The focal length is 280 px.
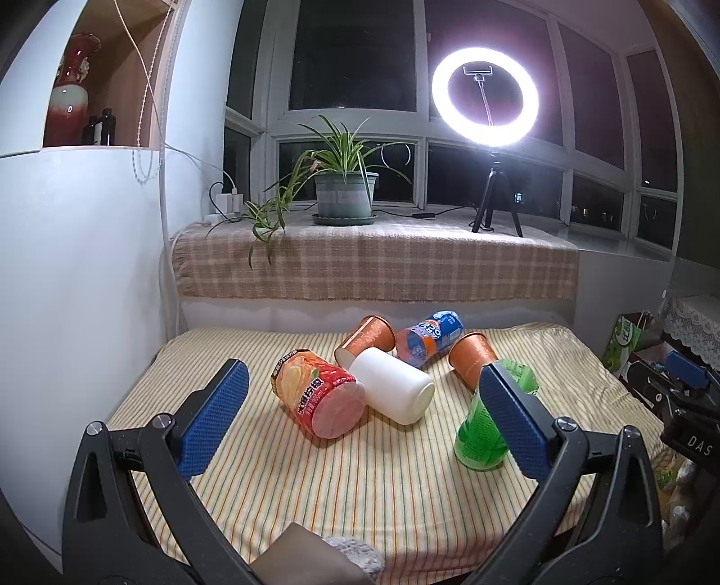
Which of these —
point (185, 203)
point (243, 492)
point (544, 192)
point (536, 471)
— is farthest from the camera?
point (544, 192)

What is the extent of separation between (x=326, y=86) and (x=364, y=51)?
27.0 cm

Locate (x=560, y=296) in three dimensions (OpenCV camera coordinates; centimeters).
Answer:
(47.3, 2.8, 54.2)

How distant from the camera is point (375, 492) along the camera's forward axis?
0.723 ft

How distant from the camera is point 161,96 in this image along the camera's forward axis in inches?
14.36

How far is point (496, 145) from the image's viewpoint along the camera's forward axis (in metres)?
0.52

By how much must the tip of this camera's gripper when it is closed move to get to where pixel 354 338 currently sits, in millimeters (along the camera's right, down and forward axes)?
(-11, 45, 279)

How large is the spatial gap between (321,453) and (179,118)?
698mm

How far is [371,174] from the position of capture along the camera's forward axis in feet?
1.85

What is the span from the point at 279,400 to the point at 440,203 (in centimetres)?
113.9

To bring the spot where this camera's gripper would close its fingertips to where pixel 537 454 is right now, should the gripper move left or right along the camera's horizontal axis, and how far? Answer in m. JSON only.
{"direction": "right", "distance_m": 0.052}

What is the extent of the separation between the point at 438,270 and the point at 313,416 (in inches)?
14.30

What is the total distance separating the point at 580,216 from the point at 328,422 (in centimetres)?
173.1

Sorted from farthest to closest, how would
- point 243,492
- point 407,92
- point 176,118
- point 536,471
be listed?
point 407,92, point 176,118, point 243,492, point 536,471

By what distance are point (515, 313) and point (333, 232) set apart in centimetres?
43.6

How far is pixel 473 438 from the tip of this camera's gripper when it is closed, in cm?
19.4

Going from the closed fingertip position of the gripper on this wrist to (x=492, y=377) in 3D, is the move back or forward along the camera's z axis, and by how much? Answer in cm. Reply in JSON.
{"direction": "back", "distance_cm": 3.8}

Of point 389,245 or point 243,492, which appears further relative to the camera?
point 389,245

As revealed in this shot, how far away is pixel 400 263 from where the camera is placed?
1.677 feet

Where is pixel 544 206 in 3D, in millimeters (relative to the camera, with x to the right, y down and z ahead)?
(1005, -434, 1250)

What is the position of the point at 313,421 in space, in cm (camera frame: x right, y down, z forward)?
(-4.9, 14.0, 25.7)

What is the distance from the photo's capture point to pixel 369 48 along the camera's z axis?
96.4 centimetres

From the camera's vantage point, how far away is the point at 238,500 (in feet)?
0.63

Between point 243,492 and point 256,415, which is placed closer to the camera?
point 243,492

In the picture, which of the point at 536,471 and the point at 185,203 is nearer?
the point at 536,471

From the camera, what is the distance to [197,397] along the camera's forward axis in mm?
76

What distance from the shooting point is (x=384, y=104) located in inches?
41.94
